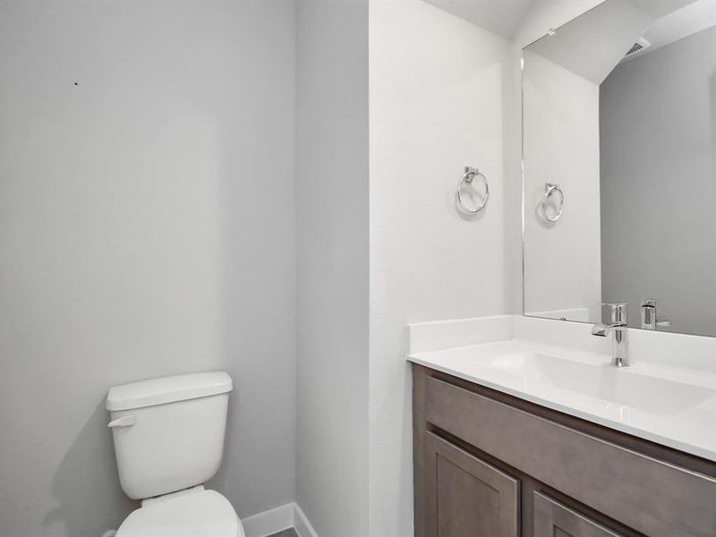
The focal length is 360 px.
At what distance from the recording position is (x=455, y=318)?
4.52 ft

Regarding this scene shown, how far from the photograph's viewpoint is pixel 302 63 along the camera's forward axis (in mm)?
1689

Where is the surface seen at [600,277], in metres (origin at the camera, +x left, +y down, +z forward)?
(-0.86, 0.03, 1.32)

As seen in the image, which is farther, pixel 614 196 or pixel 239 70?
pixel 239 70

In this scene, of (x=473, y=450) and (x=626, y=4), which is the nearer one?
(x=473, y=450)

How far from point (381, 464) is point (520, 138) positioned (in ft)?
4.55

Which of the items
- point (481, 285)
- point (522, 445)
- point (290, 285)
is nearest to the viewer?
point (522, 445)

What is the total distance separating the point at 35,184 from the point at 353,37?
1237 millimetres

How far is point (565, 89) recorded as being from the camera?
1443 mm

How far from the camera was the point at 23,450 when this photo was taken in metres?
1.25

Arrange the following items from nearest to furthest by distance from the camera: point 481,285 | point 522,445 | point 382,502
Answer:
point 522,445 → point 382,502 → point 481,285

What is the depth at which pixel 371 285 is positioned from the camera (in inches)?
46.7

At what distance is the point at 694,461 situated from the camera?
65 cm

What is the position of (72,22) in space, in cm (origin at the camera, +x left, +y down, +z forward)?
(105, -90, 132)

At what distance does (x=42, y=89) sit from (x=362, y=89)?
3.74 feet

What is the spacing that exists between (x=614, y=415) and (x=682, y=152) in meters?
0.88

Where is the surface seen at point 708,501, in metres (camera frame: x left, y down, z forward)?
(-0.59, 0.39, 0.62)

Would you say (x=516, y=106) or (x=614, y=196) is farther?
(x=516, y=106)

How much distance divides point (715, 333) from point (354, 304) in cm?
103

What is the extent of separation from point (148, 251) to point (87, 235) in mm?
207

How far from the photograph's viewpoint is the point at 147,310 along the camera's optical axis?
1.44m

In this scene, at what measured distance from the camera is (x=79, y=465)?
4.37ft

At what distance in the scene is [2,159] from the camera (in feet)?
4.02
